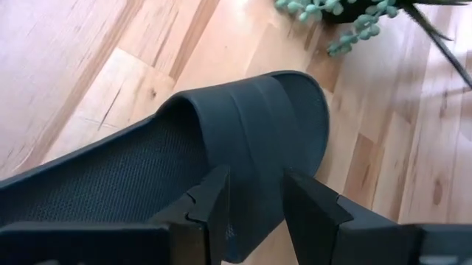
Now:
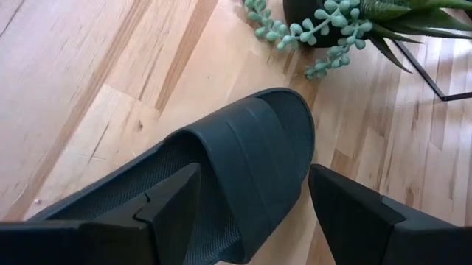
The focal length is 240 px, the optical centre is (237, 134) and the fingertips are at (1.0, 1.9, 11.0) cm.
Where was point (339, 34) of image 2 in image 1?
[368, 1]
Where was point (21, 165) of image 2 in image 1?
[27, 128]
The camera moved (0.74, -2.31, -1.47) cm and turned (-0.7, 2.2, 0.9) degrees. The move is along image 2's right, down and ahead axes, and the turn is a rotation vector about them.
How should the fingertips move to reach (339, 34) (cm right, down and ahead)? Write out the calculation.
In image 1: (368, 1)
Lens distortion: small
With the camera's turn undone = (368, 1) rotated by (0.7, -2.2, -0.9) degrees = (355, -2)
Disparity in y = -2 - 34 = -36 px
Pixels from centre = -2 - 134 = -136 px
Depth = (focal length * move down - pixels from centre * move ahead) / disparity = (240 * (-2.31) - (-136) * (-1.47)) / (-36) = (-554.4 - 199.92) / (-36) = -754.32 / (-36) = 21.0 cm
Right of the camera ≈ 9.0 cm
Down from the camera ≈ -8.9 cm
From the fingertips = (right, down, depth) - fingertips = (9.0, -8.9, 21.0) - (1.0, 1.9, 11.0) = (8.0, -10.8, 10.0) cm
Between the fingers? no
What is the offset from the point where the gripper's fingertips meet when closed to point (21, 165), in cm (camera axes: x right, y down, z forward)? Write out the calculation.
In image 1: (27, 128)
Lens distortion: small
With the camera's turn undone = (27, 128) rotated by (0.7, -2.2, -0.9) degrees = (10, 128)
Disparity in y = 128 - 165 = -37 px
Pixels from centre = 128 - 134 = -6 px
Depth = (focal length * move down - pixels from centre * move ahead) / disparity = (240 * (-2.31) - (-6) * (-1.47)) / (-37) = (-554.4 - 8.82) / (-37) = -563.22 / (-37) = 15.2 cm
Right of the camera ≈ -13.9 cm
Down from the camera ≈ 2.0 cm
From the fingertips = (right, down, depth) - fingertips = (-13.9, 2.0, 15.2) - (1.0, 1.9, 11.0) = (-14.9, 0.1, 4.2) cm
Between the fingers? no
